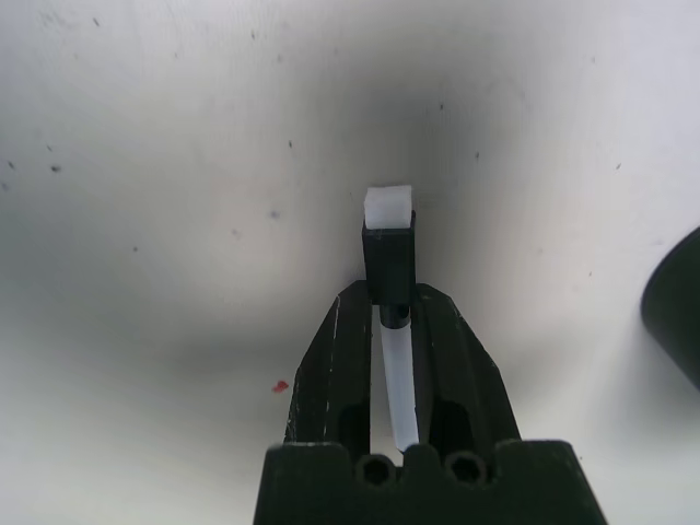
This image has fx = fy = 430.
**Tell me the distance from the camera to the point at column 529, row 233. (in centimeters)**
About 12.4 cm

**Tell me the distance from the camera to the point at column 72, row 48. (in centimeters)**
About 8.9 cm

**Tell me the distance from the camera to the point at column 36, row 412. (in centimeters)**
About 14.9 cm

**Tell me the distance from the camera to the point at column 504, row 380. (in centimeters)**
About 15.9 cm

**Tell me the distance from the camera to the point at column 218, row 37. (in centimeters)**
About 9.0 cm

